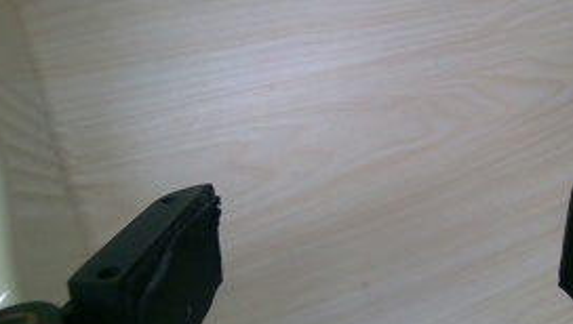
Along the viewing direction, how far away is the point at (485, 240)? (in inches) 12.2 in.
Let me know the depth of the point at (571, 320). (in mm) 321 mm.
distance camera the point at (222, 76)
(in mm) I'd estimate 281 mm.
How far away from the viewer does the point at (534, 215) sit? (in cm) The point at (534, 215) sits about 32.0 cm away.
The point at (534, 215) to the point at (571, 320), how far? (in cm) 8.9 cm or so.
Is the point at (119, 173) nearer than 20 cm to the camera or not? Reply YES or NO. NO.
